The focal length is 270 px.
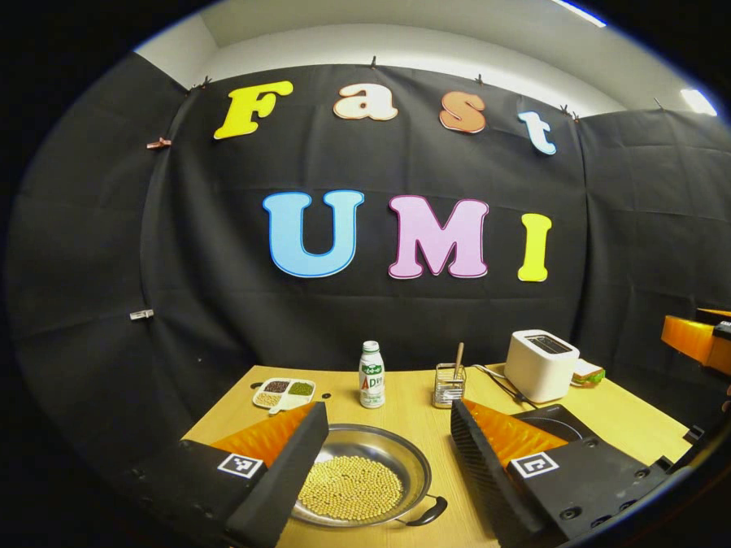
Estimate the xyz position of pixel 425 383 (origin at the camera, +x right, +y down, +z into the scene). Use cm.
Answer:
(17.6, 37.2, 70.1)

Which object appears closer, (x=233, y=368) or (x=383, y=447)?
(x=383, y=447)

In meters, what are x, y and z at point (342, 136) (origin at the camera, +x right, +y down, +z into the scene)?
(-0.090, -0.555, 0.804)

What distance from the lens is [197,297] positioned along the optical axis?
0.78 metres

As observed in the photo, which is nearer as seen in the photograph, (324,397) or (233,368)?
(324,397)

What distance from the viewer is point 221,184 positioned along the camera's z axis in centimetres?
79.6

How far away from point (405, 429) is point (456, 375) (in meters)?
0.20

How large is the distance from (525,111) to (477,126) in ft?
1.12

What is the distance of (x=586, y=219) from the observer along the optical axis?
2.674 ft

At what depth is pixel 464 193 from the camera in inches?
32.77

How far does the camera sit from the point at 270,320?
2.680 ft

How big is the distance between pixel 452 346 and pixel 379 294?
1.090 feet

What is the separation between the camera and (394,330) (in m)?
0.85

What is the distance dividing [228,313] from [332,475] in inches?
25.88

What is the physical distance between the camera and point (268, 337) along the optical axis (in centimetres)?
81.0

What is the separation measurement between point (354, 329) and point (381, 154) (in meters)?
0.69

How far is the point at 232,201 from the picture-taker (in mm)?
801

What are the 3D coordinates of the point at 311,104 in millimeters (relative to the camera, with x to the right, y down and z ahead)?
(-224, -740, 787)

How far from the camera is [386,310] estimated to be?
0.85 metres

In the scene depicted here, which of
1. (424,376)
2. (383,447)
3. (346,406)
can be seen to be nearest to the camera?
(383,447)

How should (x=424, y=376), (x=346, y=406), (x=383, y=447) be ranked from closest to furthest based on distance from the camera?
(x=383, y=447) → (x=346, y=406) → (x=424, y=376)

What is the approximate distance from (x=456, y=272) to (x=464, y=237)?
0.14 meters

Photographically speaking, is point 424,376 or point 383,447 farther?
point 424,376
